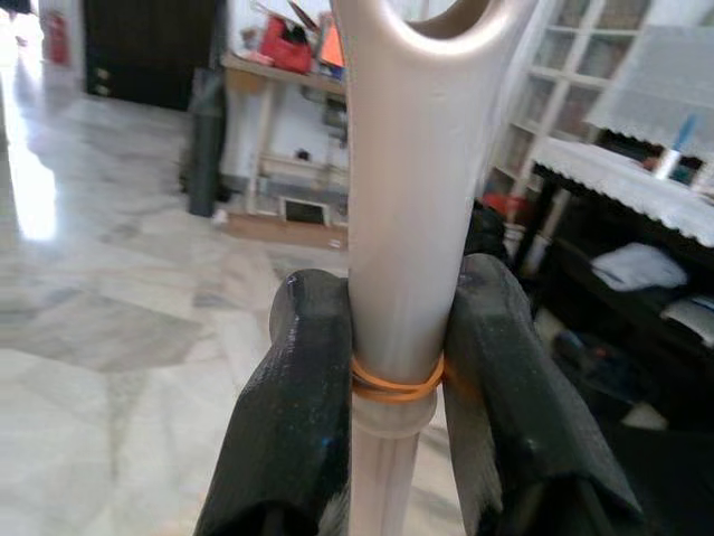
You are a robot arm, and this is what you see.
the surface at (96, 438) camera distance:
97 cm
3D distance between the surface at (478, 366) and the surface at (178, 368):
125 cm
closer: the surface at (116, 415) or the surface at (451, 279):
The surface at (451, 279)
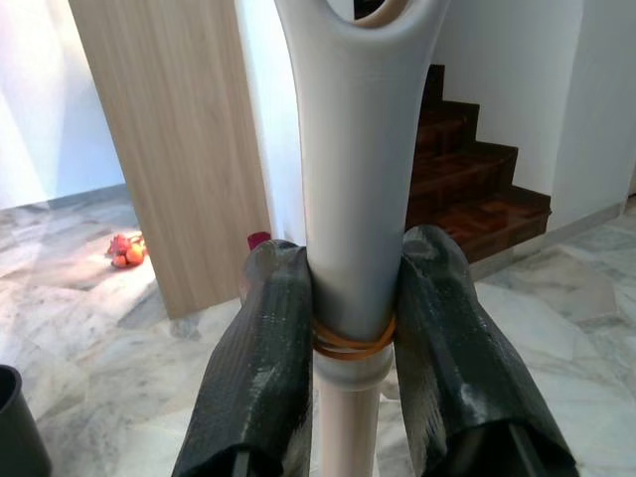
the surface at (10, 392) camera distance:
89 cm
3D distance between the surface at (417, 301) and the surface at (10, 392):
113 cm
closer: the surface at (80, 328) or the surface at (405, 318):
The surface at (405, 318)
